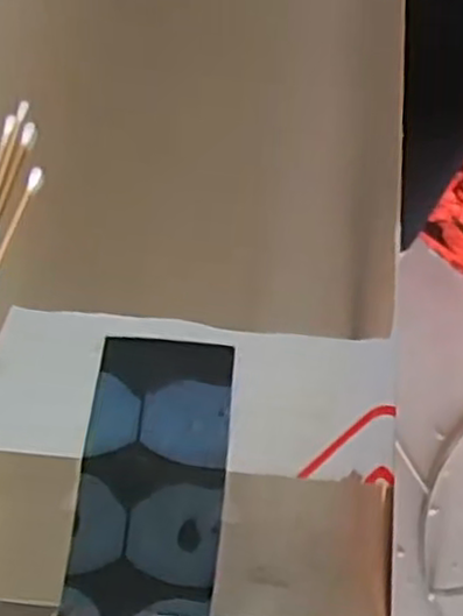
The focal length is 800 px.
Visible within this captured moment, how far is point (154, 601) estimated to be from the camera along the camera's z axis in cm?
33.2

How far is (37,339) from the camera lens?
367mm

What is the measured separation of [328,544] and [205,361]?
0.095 meters

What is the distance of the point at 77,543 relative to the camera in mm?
339

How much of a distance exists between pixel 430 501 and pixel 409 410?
0.293 feet

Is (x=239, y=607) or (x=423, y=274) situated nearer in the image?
(x=239, y=607)

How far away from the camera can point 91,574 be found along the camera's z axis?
0.335 m

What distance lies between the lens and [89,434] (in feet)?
1.164

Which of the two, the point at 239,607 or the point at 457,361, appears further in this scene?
the point at 457,361

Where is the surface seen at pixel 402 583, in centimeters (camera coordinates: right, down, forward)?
(15.9, 25.6, 74.4)

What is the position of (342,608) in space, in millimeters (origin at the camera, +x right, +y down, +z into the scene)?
(45, 122, 326)

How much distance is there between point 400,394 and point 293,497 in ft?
1.589

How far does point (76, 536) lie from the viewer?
13.39 inches

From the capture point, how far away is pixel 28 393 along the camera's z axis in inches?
14.19

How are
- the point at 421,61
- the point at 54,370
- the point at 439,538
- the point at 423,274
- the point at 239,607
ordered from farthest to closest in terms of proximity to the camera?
the point at 423,274, the point at 439,538, the point at 421,61, the point at 54,370, the point at 239,607

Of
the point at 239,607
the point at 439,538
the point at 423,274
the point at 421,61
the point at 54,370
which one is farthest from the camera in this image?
the point at 423,274

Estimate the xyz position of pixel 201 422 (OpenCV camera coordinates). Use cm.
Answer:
(-1.3, 5.0, 35.5)

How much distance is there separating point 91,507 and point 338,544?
105 millimetres

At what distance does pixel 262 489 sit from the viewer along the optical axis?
343 millimetres

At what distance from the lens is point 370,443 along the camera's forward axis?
350 millimetres

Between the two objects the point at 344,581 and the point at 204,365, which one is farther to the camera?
the point at 204,365

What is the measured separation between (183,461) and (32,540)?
70mm
